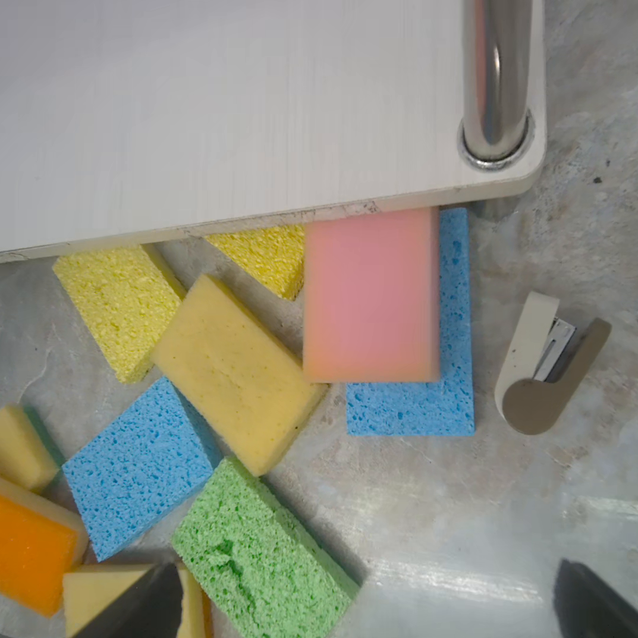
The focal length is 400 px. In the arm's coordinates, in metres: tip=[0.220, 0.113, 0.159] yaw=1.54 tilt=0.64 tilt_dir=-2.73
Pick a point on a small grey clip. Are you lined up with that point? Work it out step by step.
Small grey clip: at (544, 364)
Going straight down, the gripper lands at: (454, 476)
Gap right in the picture: about 0.050 m
Gap up in the picture: about 0.060 m
Picture right, in the arm's axes = (cos(yaw), sin(yaw)) = (cos(1.54), sin(1.54)) = (0.031, 1.000)
Picture up, in the arm's axes = (-sin(yaw), cos(yaw)) = (-1.000, 0.031)
Move = gap right * picture right + gap up * picture up = 0.050 * (0.031, 1.000) + 0.060 * (-1.000, 0.031) = (-0.058, 0.052) m
New position = tip + move = (0.220, 0.113) + (-0.058, 0.052) = (0.162, 0.165) m
Distance to move = sqrt((-0.058)^2 + 0.052^2) = 0.078 m
Lined up (within 0.02 m)? 0.078 >= 0.02, so no
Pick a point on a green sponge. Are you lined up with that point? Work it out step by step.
Green sponge: at (260, 562)
Going straight down, the gripper lands at: (454, 476)
Gap right in the picture: about -0.120 m
Gap up in the picture: about -0.054 m
Picture right, in the arm's axes = (cos(yaw), sin(yaw)) = (cos(1.54), sin(1.54)) = (0.031, 1.000)
Picture up, in the arm's axes = (-sin(yaw), cos(yaw)) = (-1.000, 0.031)
Move = gap right * picture right + gap up * picture up = -0.120 * (0.031, 1.000) + (-0.054) * (-1.000, 0.031) = (0.050, -0.122) m
New position = tip + move = (0.220, 0.113) + (0.050, -0.122) = (0.270, -0.009) m
Distance to move = sqrt(0.050^2 + (-0.122)^2) = 0.132 m
Lined up (within 0.02 m)? 0.132 >= 0.02, so no
